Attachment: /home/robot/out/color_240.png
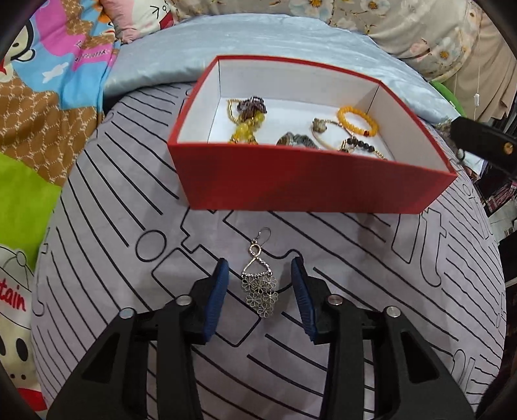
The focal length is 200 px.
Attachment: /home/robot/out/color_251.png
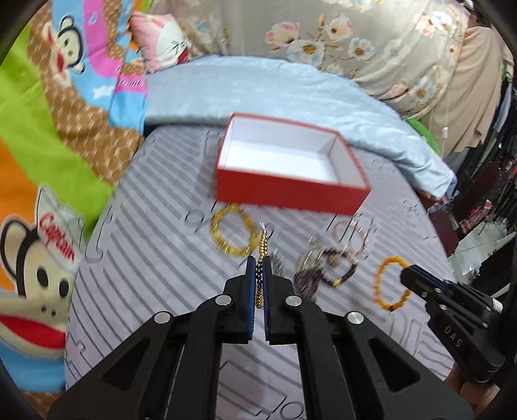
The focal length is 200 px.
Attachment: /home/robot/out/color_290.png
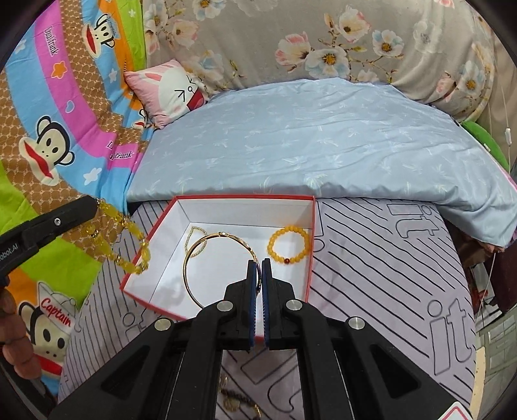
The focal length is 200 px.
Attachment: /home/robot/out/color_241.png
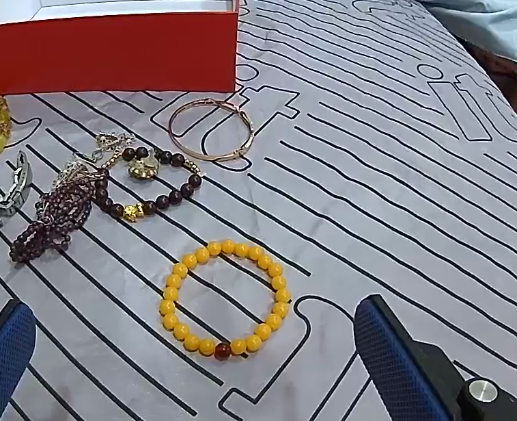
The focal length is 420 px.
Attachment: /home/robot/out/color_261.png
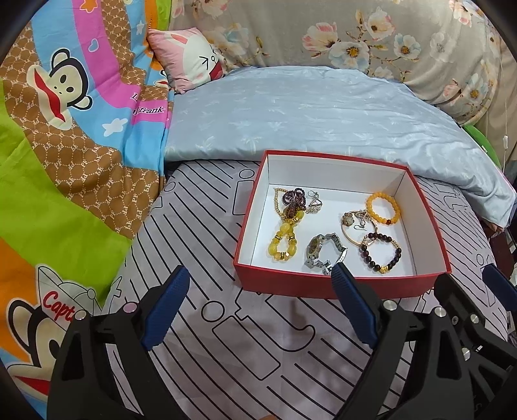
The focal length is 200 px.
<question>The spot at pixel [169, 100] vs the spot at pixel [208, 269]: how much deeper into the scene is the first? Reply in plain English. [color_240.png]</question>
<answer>I'd say 103 millimeters.</answer>
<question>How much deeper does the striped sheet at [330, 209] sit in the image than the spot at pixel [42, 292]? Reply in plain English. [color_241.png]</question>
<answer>I'd say 51 millimeters.</answer>
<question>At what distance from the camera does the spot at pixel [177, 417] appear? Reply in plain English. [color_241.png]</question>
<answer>166 millimeters, roughly.</answer>
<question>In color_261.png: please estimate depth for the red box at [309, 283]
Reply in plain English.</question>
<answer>Somewhere near 161 millimeters.</answer>
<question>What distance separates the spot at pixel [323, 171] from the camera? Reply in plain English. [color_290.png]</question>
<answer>About 330 millimeters from the camera.</answer>
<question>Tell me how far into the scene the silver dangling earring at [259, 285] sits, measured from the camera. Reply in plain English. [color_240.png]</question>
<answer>Estimated at 123 millimeters.</answer>
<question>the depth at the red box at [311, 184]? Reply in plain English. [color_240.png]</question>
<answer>122 millimeters or so.</answer>
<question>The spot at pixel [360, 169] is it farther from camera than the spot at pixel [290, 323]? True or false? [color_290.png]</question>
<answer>true</answer>
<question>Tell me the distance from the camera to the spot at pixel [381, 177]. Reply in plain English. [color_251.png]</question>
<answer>I'd say 407 millimeters.</answer>
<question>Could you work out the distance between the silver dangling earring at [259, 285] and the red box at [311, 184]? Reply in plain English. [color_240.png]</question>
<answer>Around 72 millimeters.</answer>
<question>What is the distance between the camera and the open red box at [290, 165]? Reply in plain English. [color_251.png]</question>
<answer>It's about 374 millimeters away.</answer>
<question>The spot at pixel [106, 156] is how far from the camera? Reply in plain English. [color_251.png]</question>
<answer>Roughly 330 millimeters.</answer>
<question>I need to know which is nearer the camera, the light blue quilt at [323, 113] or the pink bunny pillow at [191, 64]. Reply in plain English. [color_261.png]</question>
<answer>It looks like the light blue quilt is nearer.</answer>
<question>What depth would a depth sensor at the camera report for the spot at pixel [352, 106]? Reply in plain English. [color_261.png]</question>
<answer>Looks like 487 millimeters.</answer>
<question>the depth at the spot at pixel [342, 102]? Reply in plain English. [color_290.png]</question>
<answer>Estimated at 613 millimeters.</answer>
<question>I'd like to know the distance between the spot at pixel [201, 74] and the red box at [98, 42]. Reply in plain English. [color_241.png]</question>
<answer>approx 78 millimeters</answer>
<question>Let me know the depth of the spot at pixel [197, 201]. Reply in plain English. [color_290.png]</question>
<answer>The camera is 314 millimeters from the spot at pixel [197, 201].</answer>
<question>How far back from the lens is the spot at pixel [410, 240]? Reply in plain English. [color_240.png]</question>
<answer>That's 146 millimeters.</answer>
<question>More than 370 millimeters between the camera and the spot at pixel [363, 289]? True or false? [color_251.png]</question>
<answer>false</answer>
